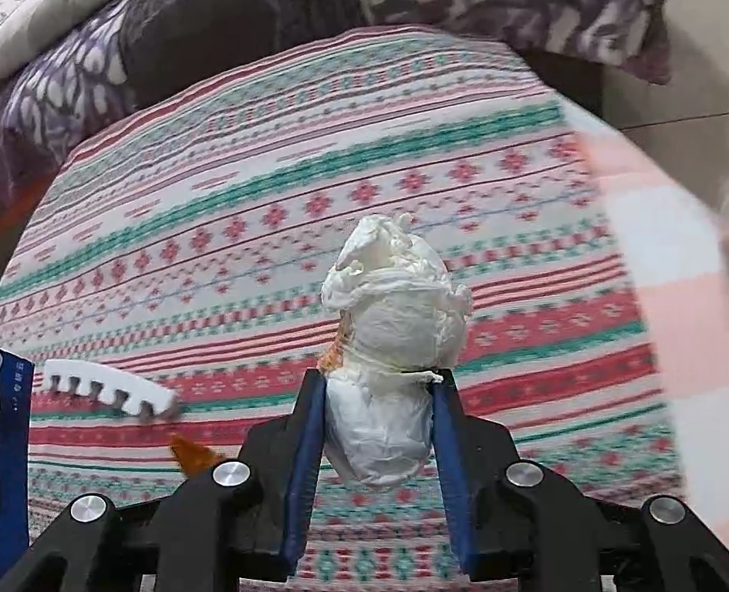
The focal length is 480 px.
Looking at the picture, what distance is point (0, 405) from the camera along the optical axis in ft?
0.459

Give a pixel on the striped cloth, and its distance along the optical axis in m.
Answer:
(243, 227), 0.295 m

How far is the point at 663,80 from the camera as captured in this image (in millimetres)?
382

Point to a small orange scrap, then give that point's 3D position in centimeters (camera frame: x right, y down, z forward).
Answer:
[193,450], at (-8.9, 8.1, 22.9)

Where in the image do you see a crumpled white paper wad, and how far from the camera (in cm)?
[393,350], 11.2 cm

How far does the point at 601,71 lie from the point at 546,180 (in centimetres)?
34.8

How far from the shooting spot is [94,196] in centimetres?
39.6

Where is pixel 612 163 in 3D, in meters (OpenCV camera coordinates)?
(0.139, -0.073, 0.233)

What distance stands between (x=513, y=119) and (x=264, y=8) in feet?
0.905

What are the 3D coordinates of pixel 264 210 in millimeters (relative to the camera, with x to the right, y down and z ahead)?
(-63, -54, 292)

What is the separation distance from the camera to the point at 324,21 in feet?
1.260

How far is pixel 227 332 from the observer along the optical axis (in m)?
0.273

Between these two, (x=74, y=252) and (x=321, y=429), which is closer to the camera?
(x=321, y=429)

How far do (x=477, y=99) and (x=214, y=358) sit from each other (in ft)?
0.757

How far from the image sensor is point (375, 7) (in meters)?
0.371

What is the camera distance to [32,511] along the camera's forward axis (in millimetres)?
272

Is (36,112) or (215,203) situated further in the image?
(36,112)

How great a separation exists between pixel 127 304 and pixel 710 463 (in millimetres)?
362

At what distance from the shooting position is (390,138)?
0.929 ft

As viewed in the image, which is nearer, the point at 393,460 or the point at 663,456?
the point at 393,460
